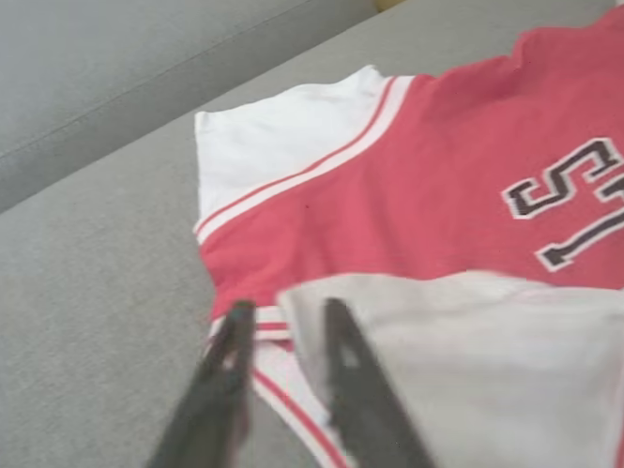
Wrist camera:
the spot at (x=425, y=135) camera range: 26.2 cm.
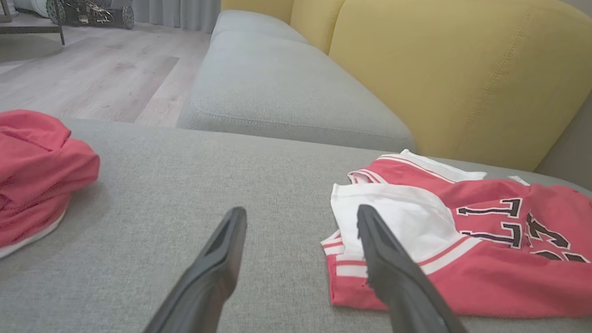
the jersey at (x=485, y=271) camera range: 23.1 cm.
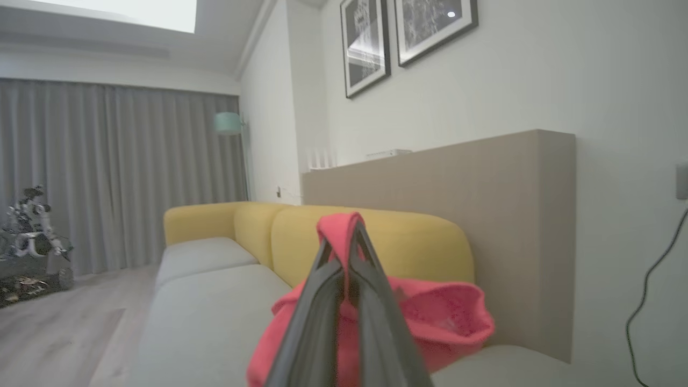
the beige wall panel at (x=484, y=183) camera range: 74.9 cm.
